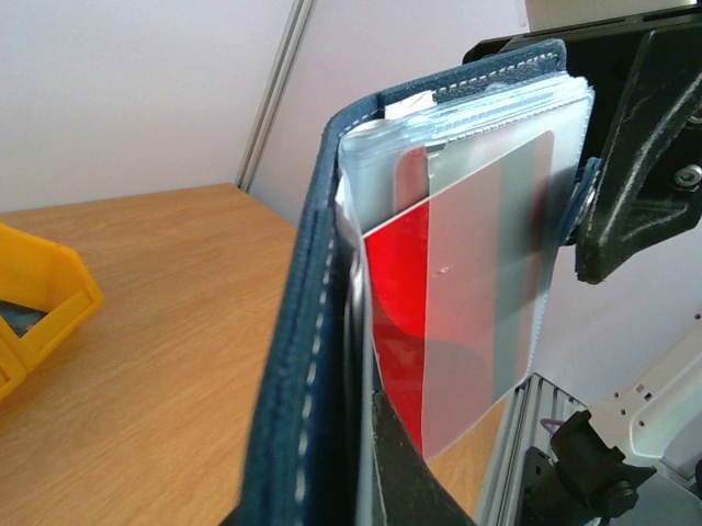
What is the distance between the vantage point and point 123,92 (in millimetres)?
623

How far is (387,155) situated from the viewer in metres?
0.091

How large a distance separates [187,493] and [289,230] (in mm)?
565

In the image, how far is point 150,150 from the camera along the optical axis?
723mm

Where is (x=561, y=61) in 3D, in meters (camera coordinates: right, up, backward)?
(0.054, 0.050, -0.107)

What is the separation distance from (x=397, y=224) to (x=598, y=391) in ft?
2.694

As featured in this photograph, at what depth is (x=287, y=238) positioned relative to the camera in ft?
2.767

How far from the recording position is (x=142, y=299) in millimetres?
546

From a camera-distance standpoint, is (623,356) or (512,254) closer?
(512,254)

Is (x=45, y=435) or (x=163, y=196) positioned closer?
(x=45, y=435)

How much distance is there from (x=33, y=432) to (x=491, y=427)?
1.806ft

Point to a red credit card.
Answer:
(402, 319)

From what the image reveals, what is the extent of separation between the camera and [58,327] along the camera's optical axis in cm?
41.7

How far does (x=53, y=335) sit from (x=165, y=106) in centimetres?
43.6

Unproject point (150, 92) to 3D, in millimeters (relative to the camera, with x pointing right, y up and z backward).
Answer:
(-305, 260, -661)

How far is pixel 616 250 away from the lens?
11.3 centimetres

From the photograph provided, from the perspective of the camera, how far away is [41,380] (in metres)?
0.405

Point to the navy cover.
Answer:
(302, 362)

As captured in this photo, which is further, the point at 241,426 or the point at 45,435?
the point at 241,426
